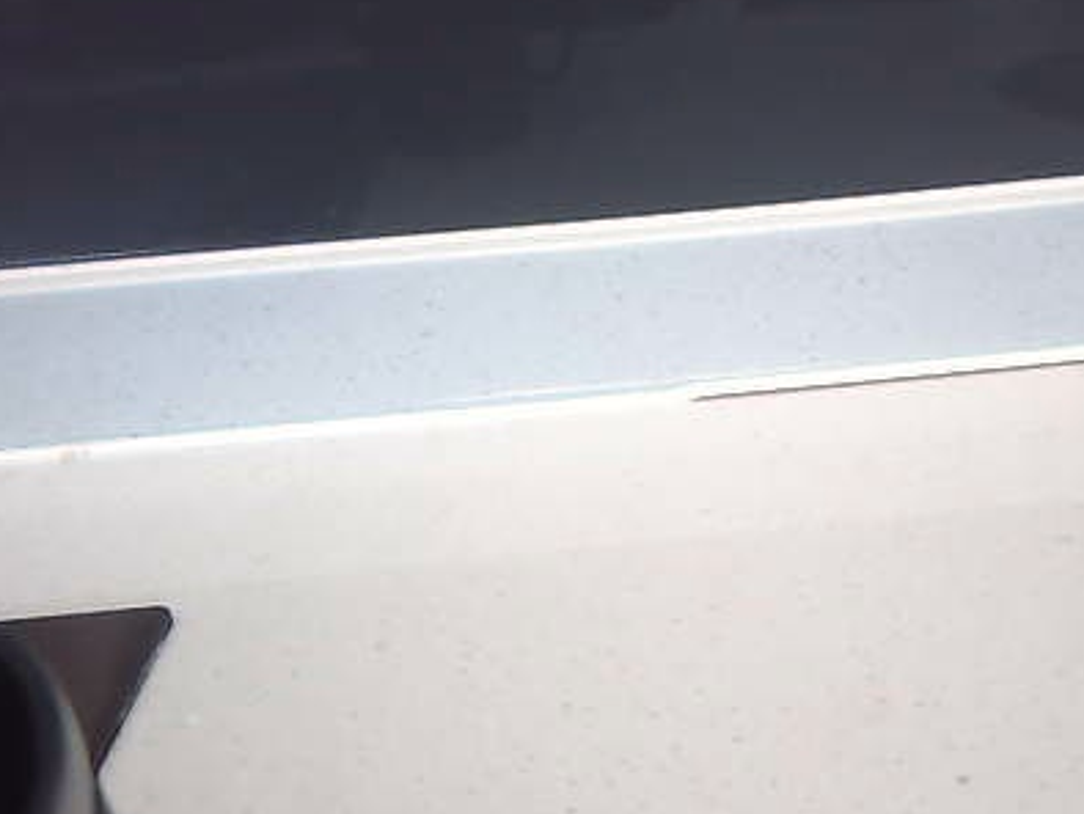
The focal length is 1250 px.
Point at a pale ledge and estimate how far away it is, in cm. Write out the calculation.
Location: (689, 301)
Edge pixels: (685, 217), (700, 384)
Apparent span = √((700 - 685)² + (384 - 217)²) = 168 px
Physical span ≈ 5.2 cm
Depth = focal length × physical span / apparent span = 1250 × 5.2 / 168 = 38.7 cm
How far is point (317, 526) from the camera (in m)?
0.345
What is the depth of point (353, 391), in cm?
39.7
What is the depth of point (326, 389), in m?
0.396
